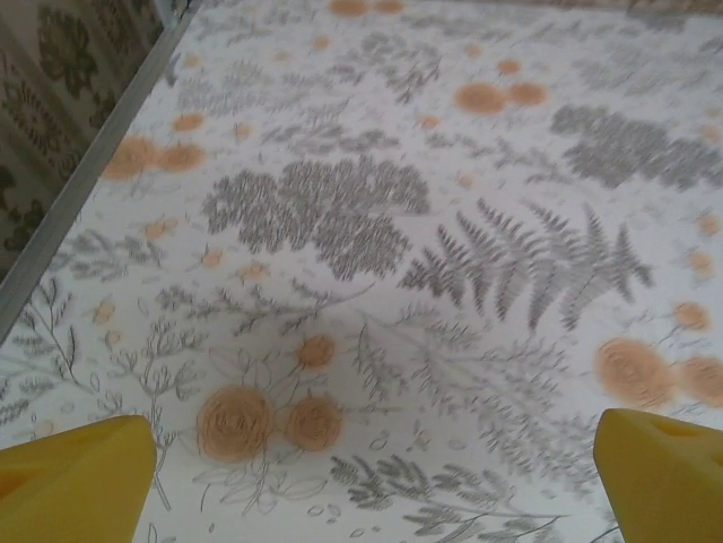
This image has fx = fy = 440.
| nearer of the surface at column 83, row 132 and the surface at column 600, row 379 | surface at column 600, row 379 |
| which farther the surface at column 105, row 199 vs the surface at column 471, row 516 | surface at column 105, row 199 |
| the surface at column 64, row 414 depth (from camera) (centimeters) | 22.8 |
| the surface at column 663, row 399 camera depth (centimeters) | 23.3 |
